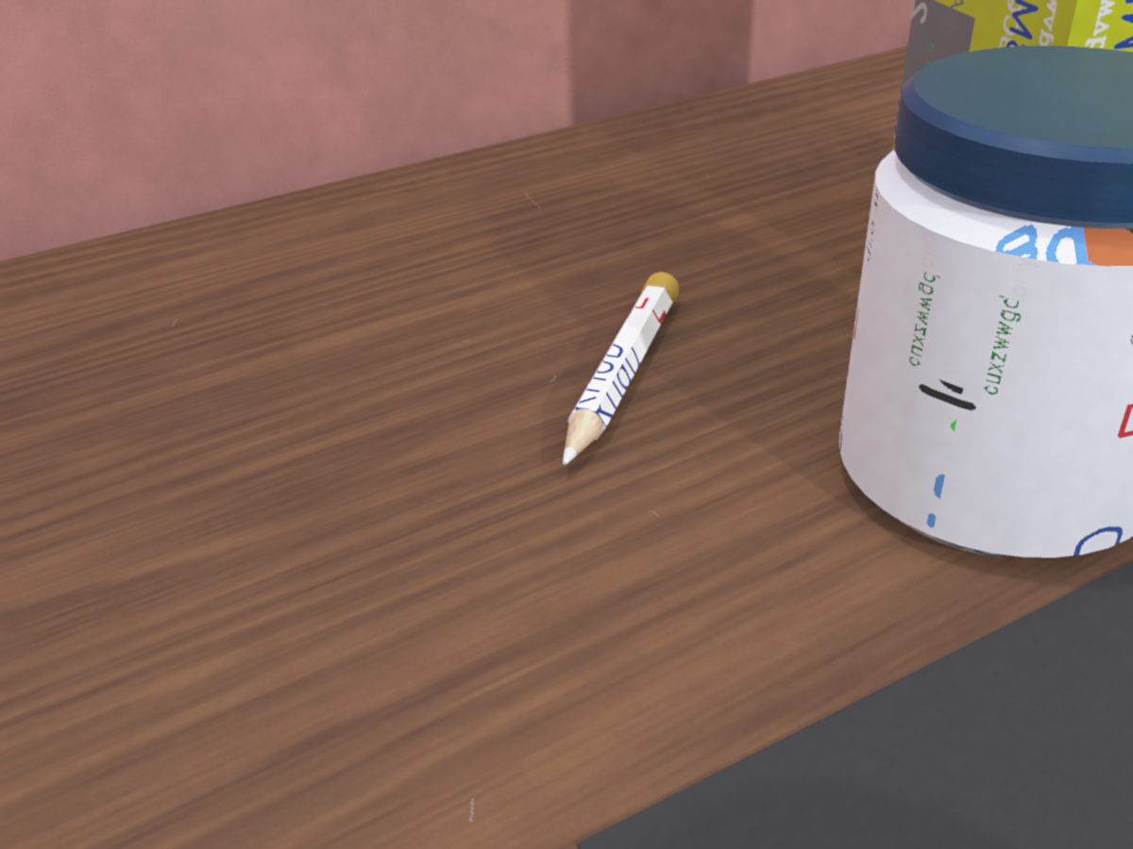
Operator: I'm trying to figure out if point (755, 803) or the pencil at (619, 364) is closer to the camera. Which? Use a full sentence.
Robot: Looking at point (755, 803) and the pencil at (619, 364), what sits nearer the lens is point (755, 803).
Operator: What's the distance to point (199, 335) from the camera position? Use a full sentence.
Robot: Point (199, 335) has a depth from the camera of 0.33 m.
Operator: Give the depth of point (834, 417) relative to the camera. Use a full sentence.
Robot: Along the camera's viewing axis, point (834, 417) is 0.28 m out.
